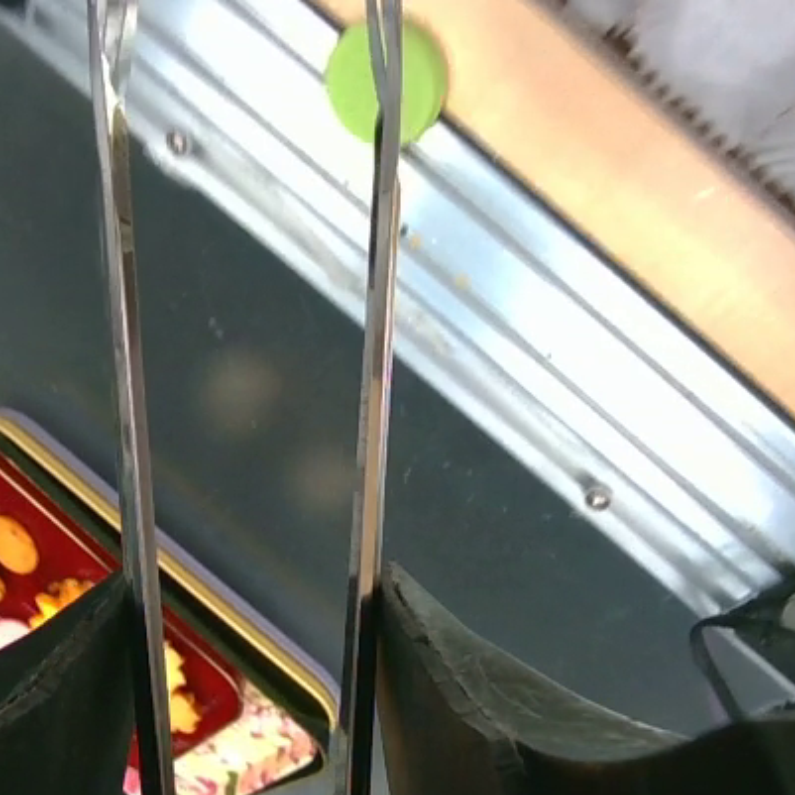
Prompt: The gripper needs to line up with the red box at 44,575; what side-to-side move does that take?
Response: 15.0 cm left

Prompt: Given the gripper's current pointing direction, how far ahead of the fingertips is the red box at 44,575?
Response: 20.0 cm

